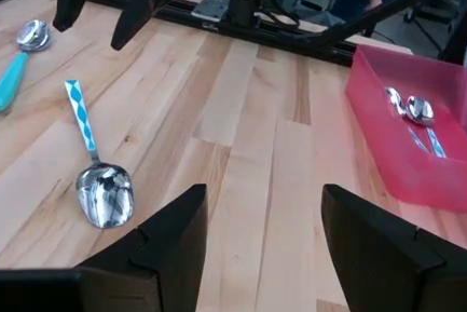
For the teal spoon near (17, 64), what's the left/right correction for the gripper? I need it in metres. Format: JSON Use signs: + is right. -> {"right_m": -0.254}
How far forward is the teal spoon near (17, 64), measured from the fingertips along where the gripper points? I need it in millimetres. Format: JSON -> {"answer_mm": 297}
